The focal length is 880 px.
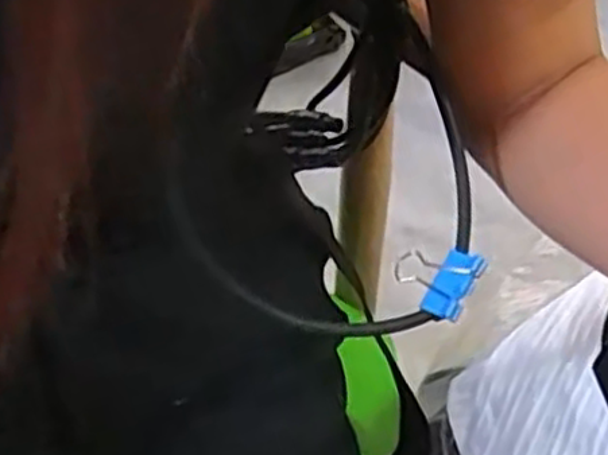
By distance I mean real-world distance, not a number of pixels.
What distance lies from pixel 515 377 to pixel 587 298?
0.05 metres

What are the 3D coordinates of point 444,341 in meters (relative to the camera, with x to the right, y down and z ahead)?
(0.087, 0.070, 0.552)

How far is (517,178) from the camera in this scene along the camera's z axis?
326 mm

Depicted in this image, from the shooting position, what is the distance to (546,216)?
1.046 ft

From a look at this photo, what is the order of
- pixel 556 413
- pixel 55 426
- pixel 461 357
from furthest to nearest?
pixel 461 357, pixel 556 413, pixel 55 426

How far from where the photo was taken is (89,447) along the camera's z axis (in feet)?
1.12

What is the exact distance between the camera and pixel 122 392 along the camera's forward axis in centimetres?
35.1

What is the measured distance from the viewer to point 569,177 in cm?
29.9

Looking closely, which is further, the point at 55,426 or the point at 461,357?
the point at 461,357

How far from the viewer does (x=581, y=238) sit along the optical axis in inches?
12.00

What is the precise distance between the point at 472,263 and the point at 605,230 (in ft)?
0.15

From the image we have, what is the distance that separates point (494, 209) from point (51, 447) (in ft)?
1.04

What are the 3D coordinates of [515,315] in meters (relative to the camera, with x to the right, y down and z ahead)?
(0.125, 0.052, 0.525)

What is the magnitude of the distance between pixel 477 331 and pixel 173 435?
24.1 cm

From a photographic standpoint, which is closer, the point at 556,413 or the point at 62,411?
the point at 62,411

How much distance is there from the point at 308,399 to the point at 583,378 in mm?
123

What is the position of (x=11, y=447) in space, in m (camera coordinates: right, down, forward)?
(-0.108, 0.081, 0.328)

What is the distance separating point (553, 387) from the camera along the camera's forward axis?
0.41m

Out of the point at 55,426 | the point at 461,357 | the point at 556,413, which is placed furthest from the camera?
the point at 461,357

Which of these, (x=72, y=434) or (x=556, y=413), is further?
(x=556, y=413)

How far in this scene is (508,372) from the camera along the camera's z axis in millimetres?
432

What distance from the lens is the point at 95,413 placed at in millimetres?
345

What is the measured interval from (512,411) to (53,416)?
212 millimetres
